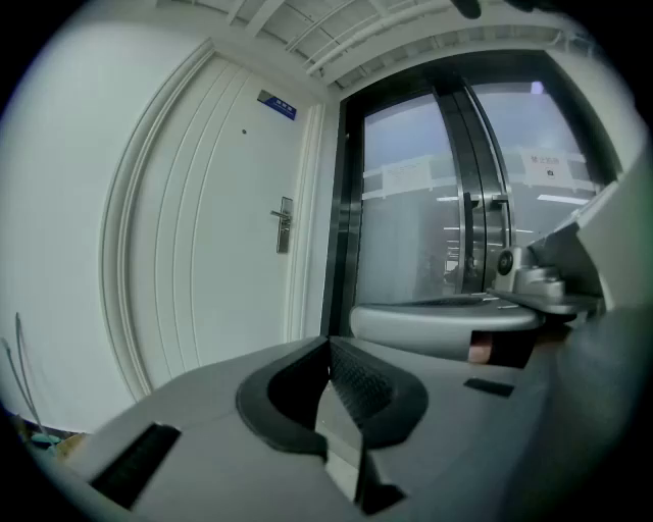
is the camera less than 200 centimeters away from point (282,193)
Reply YES or NO. YES.
camera to point (390,227) distance pls
Answer in cm. About 92.6 centimeters.
Depth estimate for point (318,160), please. Answer in cm. About 95.4 centimeters.
quick check: point (232,159) or point (305,239) closer to cam? Point (232,159).
Compute the depth of point (377,204) in camera coordinates. Answer in cm. About 99.4 centimeters.
Is point (311,272) less than 230 centimeters out from the lens? Reply YES or NO. YES.
need distance point (305,239) to point (282,193)
Answer in cm. About 30.8 centimeters.
